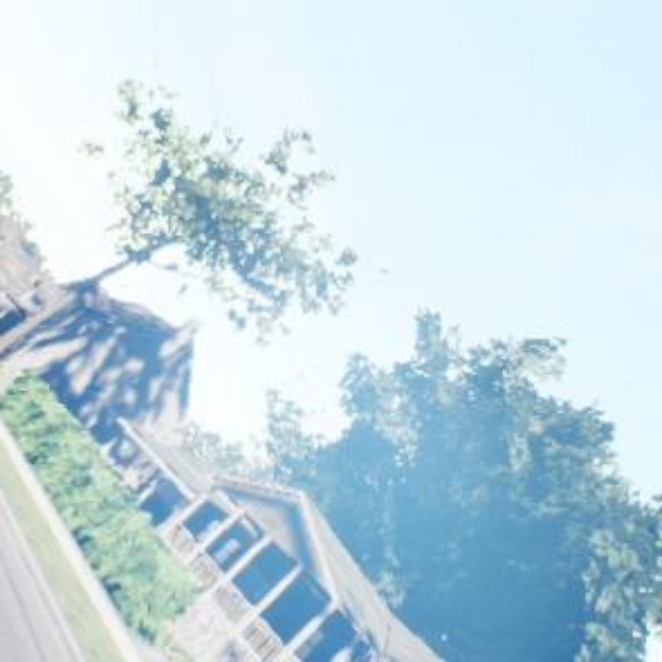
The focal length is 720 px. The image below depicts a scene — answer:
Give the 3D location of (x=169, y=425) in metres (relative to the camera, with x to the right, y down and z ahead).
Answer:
(-12.60, 7.74, 56.87)

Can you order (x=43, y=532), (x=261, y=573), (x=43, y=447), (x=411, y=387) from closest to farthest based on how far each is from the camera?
(x=43, y=532) < (x=43, y=447) < (x=261, y=573) < (x=411, y=387)

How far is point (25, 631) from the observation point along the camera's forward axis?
10191mm

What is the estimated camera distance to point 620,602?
51.4 m

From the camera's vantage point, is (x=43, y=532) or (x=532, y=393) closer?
(x=43, y=532)

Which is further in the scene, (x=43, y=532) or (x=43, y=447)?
(x=43, y=447)

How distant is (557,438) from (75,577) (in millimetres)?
52151

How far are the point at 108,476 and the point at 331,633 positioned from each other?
604 inches

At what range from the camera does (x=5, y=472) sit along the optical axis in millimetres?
17969

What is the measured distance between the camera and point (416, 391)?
235ft

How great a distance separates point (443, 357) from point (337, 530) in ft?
62.3

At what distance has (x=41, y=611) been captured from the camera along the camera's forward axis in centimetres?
1166

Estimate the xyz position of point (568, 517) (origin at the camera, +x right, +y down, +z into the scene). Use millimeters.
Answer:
(19885, 15690, 57943)

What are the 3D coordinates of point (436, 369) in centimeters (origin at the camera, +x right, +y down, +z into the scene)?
(1037, 401, 6875)

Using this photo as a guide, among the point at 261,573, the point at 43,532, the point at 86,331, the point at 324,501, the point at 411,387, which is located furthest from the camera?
the point at 411,387

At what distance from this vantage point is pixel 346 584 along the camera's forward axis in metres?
28.5

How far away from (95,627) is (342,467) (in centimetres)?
5770

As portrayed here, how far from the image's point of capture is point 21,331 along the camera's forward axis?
41.6 m

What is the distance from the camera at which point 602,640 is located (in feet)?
166

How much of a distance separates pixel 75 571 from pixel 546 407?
53021mm

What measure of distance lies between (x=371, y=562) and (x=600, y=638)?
1947 centimetres

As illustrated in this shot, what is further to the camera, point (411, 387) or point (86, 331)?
point (411, 387)

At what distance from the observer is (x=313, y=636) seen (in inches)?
1689
